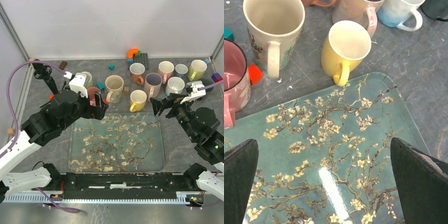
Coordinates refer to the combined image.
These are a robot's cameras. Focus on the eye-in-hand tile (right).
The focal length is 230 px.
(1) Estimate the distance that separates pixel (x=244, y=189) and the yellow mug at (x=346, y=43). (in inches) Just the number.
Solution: 15.3
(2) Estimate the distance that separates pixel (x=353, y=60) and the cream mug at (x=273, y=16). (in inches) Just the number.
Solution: 6.5
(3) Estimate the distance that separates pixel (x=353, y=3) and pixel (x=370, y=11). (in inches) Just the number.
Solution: 1.4
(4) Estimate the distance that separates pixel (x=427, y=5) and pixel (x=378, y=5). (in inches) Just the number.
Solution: 9.3
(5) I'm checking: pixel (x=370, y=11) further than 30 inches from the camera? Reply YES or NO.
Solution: NO
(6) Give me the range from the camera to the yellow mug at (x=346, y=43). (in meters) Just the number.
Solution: 0.458
